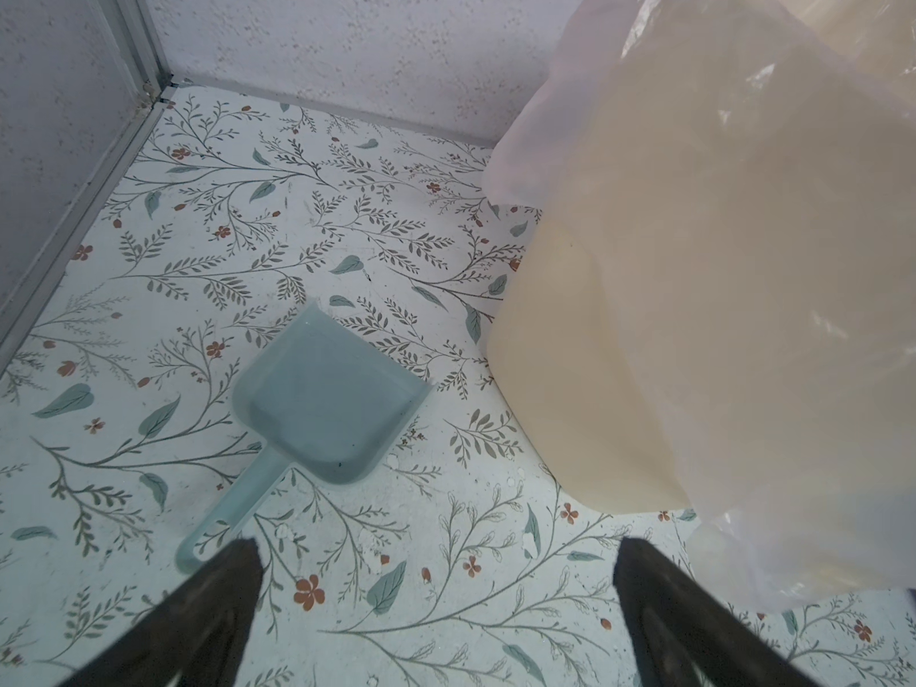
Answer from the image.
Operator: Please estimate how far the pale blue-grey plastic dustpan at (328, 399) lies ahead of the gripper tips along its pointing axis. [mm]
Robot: 190mm.
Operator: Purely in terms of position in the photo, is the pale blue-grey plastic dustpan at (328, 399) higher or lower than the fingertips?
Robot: Higher.
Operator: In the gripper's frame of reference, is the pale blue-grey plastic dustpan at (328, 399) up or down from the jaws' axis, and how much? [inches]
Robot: Down: 3.4in.
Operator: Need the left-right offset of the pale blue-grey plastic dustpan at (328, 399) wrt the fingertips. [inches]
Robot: Left: 3.3in.
